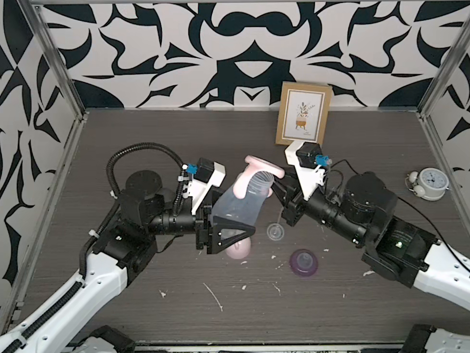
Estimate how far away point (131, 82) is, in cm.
118.0
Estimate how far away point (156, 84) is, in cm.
119.2
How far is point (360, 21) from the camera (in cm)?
101.4
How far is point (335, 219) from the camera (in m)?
0.566
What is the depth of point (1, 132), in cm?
87.6
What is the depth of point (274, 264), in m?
0.901
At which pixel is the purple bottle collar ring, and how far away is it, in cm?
(303, 261), 87.6 cm
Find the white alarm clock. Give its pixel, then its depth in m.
(431, 183), 1.001 m
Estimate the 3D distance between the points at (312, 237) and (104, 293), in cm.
56.8
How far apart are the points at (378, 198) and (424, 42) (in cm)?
78.3
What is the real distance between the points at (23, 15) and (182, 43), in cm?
42.4
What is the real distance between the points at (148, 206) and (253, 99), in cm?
74.6
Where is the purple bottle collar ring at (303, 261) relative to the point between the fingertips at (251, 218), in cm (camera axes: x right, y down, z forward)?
13.3, 14.4, 21.7
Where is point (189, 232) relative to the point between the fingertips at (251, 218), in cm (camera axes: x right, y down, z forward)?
-10.8, 1.8, -3.0
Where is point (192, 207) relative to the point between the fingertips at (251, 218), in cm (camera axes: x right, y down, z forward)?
-10.2, -2.7, -4.3
